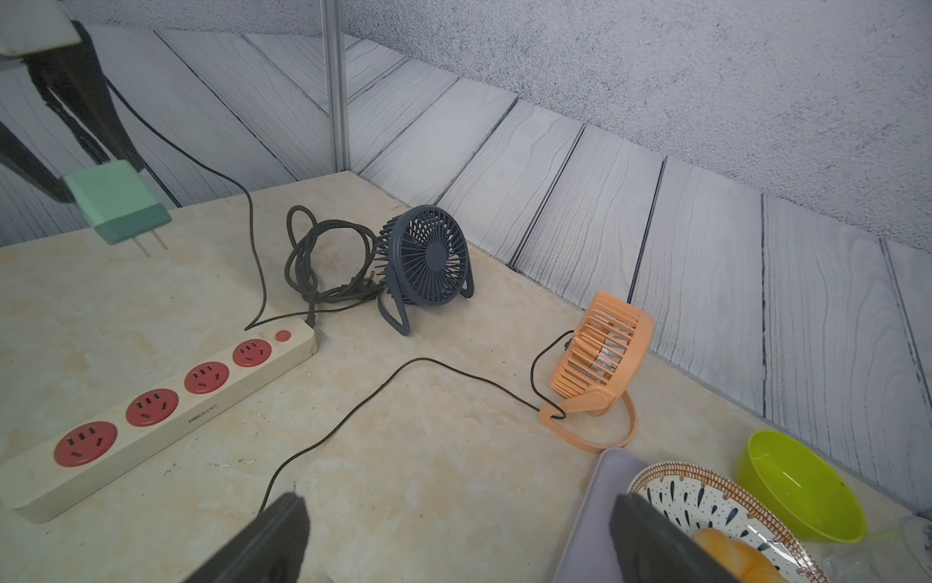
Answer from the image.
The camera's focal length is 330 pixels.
How much further along its pointing direction must the tool tip go to reach the level of the dark blue fan at (422,241)?
Answer: 35.1 centimetres
How much further along its pointing direction must the tool tip go to reach the level of the mint-green cube-shaped charger plug?
Answer: 17.2 centimetres
How much further along its pointing direction must the tool tip go to reach the level of the orange desk fan at (600,363)?
Answer: 21.6 centimetres
